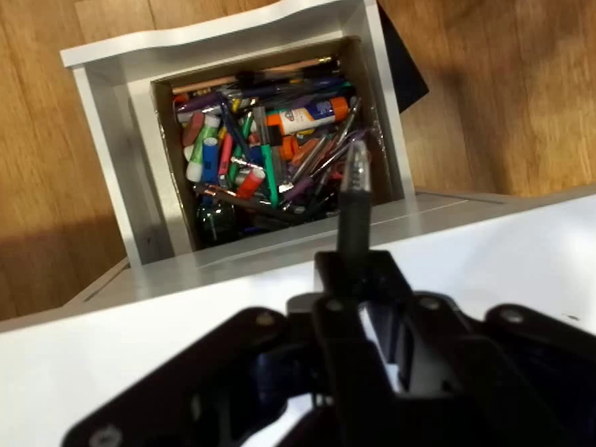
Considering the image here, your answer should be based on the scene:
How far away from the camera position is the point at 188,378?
0.10 metres

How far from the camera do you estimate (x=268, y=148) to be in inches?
22.78

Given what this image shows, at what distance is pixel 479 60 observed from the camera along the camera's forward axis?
1028 mm

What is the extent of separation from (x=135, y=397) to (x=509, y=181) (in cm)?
108.7

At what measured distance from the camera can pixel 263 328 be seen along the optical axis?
0.381 ft

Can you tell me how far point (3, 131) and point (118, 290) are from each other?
766mm

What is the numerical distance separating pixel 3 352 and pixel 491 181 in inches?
39.30

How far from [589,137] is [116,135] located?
3.183ft

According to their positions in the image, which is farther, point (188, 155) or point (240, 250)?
point (188, 155)

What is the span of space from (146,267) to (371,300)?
377 millimetres

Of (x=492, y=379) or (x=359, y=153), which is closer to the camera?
(x=492, y=379)

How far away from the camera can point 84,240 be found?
0.96 m

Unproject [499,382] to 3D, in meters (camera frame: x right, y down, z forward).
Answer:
(0.037, 0.030, 0.093)

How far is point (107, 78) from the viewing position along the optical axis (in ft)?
1.77

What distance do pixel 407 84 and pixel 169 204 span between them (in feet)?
1.66

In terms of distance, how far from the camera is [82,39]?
0.92 meters

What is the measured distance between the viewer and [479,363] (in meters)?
0.10

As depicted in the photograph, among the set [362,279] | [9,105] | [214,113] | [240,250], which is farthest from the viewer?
[9,105]

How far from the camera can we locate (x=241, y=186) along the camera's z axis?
23.06 inches

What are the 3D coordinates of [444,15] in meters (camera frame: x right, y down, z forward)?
(0.290, -0.415, 1.011)

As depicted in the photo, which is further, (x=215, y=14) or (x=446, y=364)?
(x=215, y=14)

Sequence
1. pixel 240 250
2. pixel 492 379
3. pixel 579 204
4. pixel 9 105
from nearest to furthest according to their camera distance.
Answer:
pixel 492 379 → pixel 579 204 → pixel 240 250 → pixel 9 105

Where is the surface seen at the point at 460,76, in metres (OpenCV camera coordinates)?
(0.326, -0.297, 1.027)
